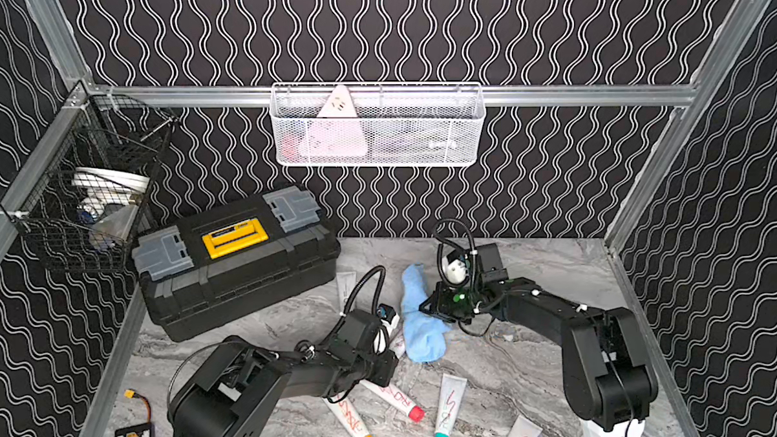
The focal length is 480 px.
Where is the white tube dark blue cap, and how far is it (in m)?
(525, 431), 0.910 m
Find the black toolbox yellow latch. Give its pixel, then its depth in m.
(230, 264), 0.963 m
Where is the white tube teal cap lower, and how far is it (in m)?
(452, 387), 0.962 m
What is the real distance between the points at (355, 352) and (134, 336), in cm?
57.1
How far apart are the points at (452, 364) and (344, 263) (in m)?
0.36
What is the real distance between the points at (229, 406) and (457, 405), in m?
0.53
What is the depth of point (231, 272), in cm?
96.3
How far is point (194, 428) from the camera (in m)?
0.53
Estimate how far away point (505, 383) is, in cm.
97.7
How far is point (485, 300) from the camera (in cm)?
81.1
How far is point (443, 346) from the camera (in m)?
0.99
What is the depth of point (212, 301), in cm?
97.6
